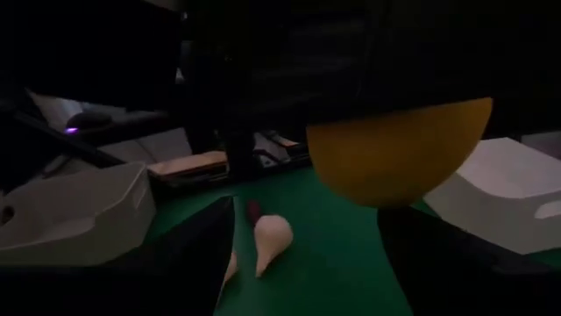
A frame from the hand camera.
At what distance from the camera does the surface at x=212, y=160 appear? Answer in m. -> 0.554 meters
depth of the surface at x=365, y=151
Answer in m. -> 0.071 meters
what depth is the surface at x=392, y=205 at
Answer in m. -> 0.085 meters
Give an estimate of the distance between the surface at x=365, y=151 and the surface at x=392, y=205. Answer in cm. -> 2.4 centimeters
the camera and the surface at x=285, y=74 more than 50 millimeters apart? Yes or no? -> yes
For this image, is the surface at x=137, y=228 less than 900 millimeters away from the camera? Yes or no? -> yes
